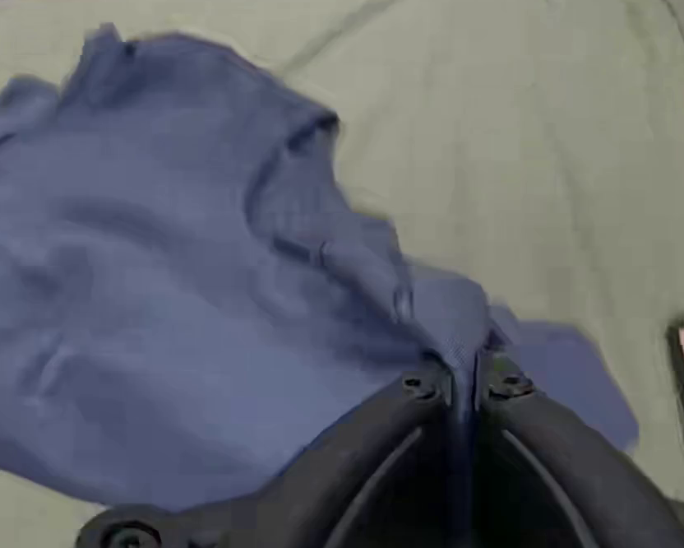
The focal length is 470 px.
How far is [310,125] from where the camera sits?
30.3cm

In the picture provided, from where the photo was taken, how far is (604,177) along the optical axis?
0.255 meters

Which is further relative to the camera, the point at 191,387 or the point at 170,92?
the point at 170,92

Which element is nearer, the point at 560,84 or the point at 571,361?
the point at 571,361

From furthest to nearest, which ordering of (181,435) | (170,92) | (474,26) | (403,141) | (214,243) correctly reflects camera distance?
(474,26) → (170,92) → (403,141) → (214,243) → (181,435)

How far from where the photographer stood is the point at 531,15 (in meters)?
0.424

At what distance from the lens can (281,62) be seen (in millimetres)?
410

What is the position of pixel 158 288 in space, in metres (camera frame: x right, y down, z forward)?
(-0.085, 0.010, 0.210)

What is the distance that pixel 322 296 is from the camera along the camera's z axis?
0.191 metres

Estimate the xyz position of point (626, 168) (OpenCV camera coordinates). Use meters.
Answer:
(0.183, -0.063, 0.257)

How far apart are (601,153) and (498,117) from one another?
81 millimetres

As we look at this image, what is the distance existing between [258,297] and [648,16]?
1.756 ft

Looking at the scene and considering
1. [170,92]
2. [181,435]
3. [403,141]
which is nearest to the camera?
[181,435]

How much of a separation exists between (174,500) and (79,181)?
19.4cm

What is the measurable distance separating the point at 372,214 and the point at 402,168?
0.153 feet

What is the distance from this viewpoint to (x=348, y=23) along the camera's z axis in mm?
452

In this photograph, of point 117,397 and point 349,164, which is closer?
point 117,397

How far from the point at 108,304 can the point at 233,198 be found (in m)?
0.081

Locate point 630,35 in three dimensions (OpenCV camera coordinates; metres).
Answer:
(0.296, -0.243, 0.372)

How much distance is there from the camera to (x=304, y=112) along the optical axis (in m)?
0.306

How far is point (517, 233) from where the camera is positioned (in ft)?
0.795

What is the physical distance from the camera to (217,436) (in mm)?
167

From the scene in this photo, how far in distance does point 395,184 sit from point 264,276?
11.6cm
